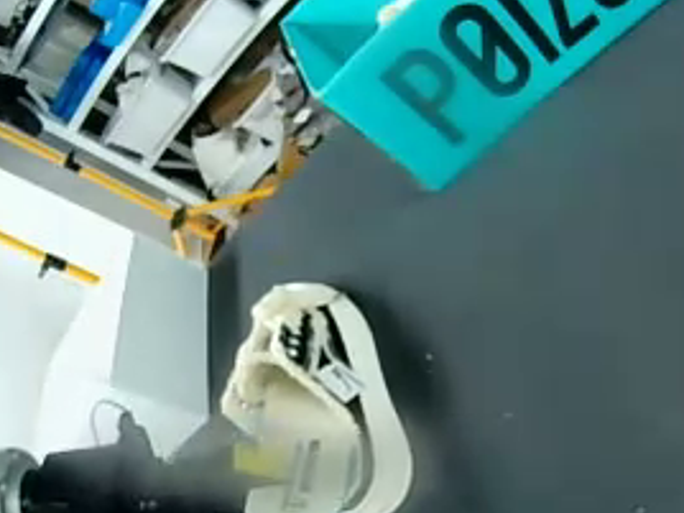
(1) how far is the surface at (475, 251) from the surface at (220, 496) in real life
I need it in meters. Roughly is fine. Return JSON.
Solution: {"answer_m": 0.28}
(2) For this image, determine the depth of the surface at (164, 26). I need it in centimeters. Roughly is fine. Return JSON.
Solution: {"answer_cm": 225}
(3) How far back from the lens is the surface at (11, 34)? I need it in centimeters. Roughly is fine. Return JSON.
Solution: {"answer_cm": 250}
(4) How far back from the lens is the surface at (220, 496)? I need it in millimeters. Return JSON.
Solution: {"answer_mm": 325}
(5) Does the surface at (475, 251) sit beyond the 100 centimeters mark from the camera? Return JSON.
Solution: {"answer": false}
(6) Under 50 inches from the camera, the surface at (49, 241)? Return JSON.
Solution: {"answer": false}
